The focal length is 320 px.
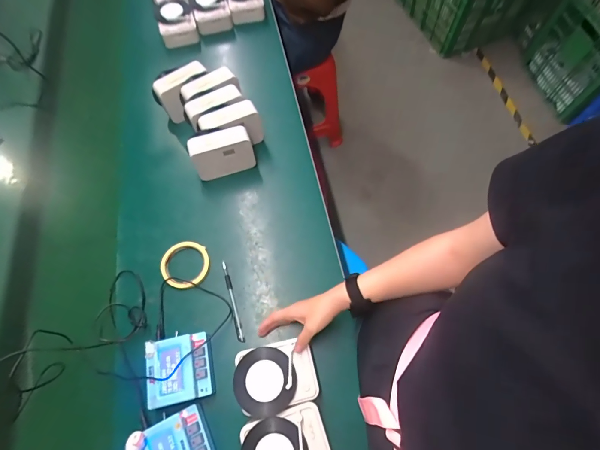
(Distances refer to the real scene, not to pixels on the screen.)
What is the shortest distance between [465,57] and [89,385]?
219.2 centimetres

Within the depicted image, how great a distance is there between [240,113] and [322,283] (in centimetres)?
39.2

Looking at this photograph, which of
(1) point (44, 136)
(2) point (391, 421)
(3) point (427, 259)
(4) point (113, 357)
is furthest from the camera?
(1) point (44, 136)

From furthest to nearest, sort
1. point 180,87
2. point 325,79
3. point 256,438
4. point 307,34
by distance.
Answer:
point 325,79, point 307,34, point 180,87, point 256,438

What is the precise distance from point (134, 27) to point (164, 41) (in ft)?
0.27

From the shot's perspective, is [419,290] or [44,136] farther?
[44,136]

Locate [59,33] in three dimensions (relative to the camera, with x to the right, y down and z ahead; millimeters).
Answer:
(-699, -554, 915)

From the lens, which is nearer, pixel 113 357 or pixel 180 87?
pixel 113 357

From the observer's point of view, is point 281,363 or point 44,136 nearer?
point 281,363

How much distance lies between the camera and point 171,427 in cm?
48.4

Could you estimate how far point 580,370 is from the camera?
17.5 cm

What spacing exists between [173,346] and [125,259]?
0.21m

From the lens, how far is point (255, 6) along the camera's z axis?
887 mm

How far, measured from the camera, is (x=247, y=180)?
2.342ft

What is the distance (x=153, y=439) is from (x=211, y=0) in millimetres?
1007

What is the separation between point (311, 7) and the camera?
0.97 metres

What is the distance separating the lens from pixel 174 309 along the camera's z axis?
0.60m

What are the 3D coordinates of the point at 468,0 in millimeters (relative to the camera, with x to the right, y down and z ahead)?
(820, -1091, 1536)

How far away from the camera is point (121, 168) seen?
0.74m

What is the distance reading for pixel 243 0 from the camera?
2.893 ft

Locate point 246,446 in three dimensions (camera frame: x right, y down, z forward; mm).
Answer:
(-81, 335, 478)

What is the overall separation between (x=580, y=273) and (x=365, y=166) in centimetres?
165.2

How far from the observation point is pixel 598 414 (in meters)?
0.16
